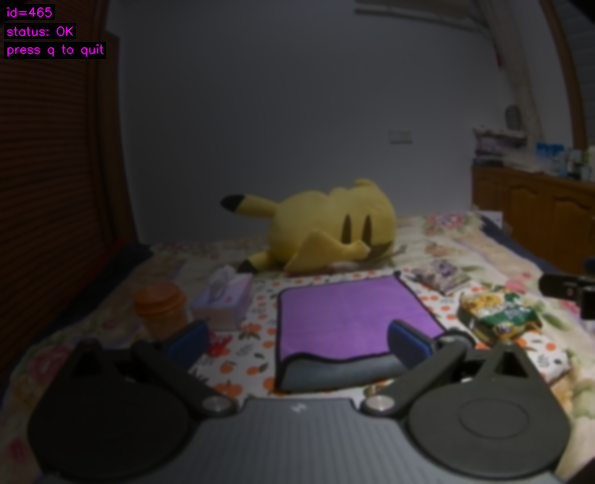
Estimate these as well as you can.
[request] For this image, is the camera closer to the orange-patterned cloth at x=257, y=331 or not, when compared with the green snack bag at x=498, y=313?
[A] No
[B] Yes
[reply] [A]
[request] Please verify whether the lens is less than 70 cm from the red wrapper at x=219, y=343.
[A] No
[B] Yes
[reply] [B]
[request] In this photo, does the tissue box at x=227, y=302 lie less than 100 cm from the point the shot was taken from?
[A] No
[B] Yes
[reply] [B]
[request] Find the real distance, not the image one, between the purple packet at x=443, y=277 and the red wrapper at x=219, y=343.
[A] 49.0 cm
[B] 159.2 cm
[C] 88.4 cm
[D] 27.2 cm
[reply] [A]
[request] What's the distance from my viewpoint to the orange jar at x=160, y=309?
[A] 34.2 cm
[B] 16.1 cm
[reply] [A]
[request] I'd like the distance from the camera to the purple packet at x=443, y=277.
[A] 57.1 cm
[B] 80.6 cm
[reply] [A]
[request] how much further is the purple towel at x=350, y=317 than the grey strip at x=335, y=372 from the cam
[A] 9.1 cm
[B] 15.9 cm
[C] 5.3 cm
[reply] [B]
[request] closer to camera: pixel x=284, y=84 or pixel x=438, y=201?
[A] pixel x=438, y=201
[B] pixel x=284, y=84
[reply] [B]
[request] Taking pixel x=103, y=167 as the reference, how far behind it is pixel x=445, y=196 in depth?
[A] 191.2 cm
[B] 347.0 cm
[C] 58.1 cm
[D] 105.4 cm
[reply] [D]
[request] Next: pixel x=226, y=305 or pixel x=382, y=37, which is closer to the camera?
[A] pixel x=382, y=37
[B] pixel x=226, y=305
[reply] [B]
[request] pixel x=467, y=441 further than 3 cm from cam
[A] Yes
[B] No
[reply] [A]
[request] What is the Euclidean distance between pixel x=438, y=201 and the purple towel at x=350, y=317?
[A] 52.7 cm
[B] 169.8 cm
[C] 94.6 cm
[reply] [B]
